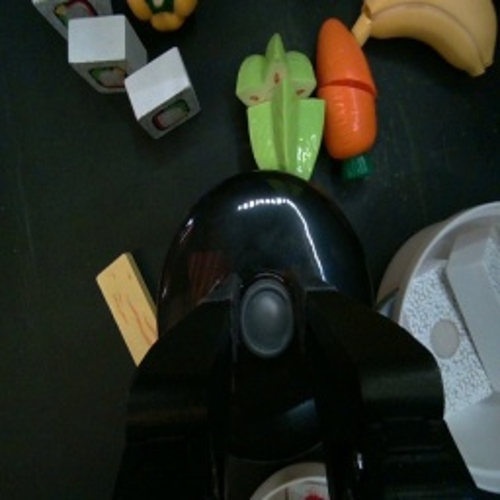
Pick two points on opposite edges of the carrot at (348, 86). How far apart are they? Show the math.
True size ≈ 3.7 cm
Edges: (317, 92), (373, 83)
Apparent size = √((373 - 317)² + (92 - 83)²) = 57 px
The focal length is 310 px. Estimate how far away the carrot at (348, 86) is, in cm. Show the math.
Depth = focal length · true size / apparent size = 310 · 3.7 / 57 = 20.1 cm
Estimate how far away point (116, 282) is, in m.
0.23
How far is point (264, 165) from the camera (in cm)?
20.2
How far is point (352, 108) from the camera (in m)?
0.20
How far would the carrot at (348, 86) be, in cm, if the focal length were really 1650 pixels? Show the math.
Depth = focal length · true size / apparent size = 1650 · 3.7 / 57 = 107.1 cm
